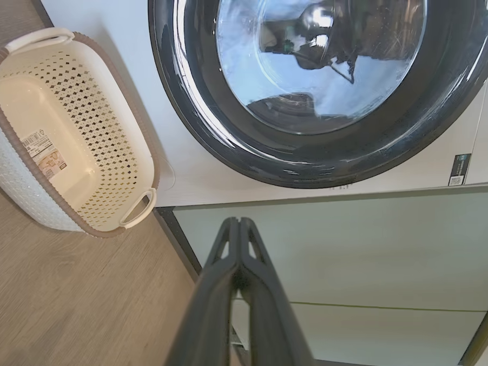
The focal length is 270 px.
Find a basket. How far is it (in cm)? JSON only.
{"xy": [51, 128], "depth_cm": 48.0}
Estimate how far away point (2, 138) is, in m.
0.304
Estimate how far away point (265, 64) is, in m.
0.440
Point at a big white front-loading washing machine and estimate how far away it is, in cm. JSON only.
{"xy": [318, 98], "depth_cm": 44.4}
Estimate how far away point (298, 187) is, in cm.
49.2
